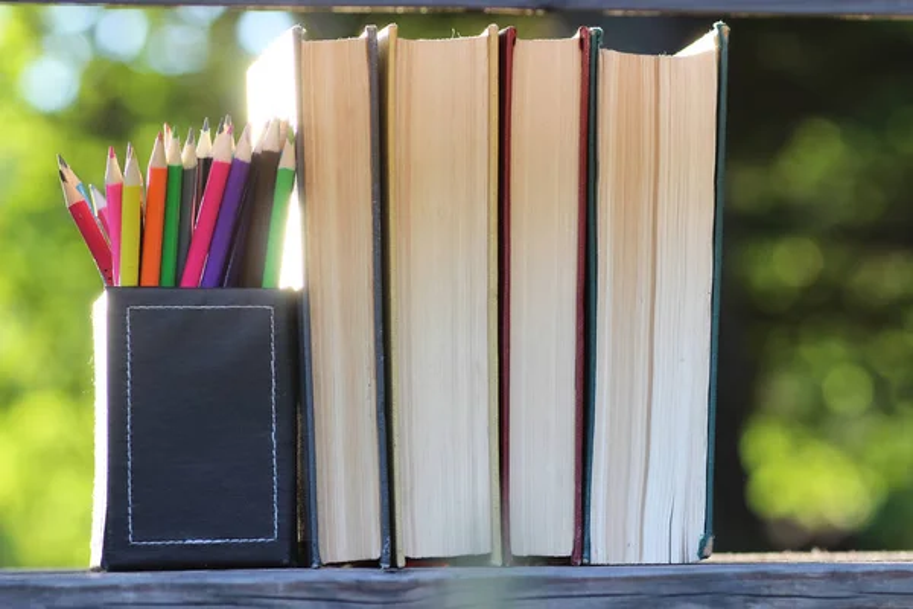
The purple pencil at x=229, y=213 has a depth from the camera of 32.1 inches.
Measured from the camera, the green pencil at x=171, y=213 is 32.3 inches away.
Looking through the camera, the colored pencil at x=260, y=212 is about 32.6 inches away.
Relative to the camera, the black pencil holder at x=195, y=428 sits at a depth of 31.8 inches.
